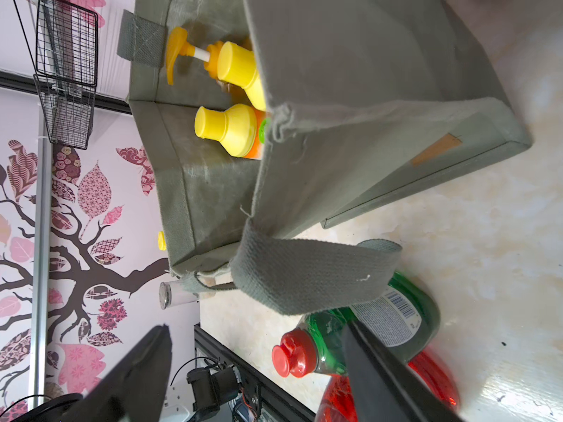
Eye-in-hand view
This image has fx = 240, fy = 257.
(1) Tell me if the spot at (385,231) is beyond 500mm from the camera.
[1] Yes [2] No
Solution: [2]
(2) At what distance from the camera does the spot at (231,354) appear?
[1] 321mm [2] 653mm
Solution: [2]
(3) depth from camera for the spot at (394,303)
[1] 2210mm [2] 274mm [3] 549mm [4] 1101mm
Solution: [2]
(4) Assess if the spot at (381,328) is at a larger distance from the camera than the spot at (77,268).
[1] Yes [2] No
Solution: [2]
